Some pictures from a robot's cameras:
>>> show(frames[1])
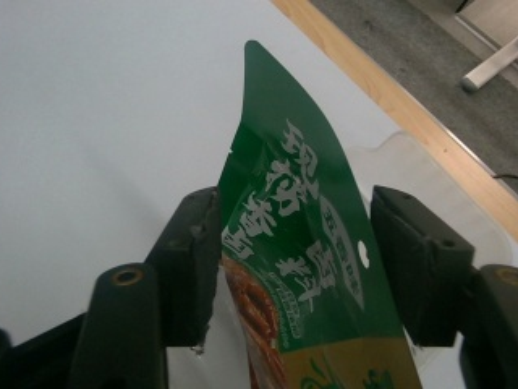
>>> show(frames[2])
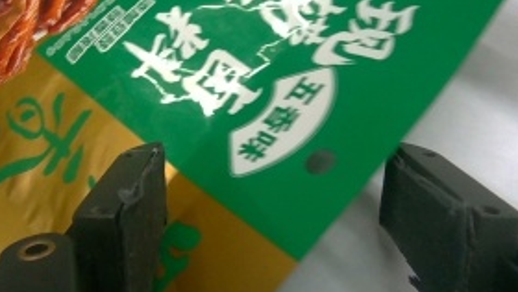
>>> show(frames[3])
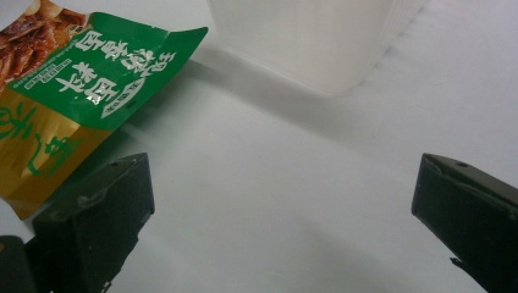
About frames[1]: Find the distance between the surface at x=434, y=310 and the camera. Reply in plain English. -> I'd estimate 0.075 m.
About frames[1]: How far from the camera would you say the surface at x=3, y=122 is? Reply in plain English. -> About 0.329 m.
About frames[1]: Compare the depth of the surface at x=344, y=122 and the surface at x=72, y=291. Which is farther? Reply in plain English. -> The surface at x=344, y=122 is deeper.
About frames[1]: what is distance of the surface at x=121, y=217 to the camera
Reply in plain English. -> Approximately 0.311 m.
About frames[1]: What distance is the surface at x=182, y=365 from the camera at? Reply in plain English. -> Approximately 0.271 m.
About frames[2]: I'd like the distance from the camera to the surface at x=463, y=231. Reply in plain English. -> The depth is 0.068 m.
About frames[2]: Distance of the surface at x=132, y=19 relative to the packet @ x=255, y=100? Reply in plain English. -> My estimate is 0.060 m.
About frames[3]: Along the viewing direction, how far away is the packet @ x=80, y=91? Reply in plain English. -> Approximately 0.194 m.
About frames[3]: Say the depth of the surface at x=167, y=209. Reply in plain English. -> Looks like 0.153 m.
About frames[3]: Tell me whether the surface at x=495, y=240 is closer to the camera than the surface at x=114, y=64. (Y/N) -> Y
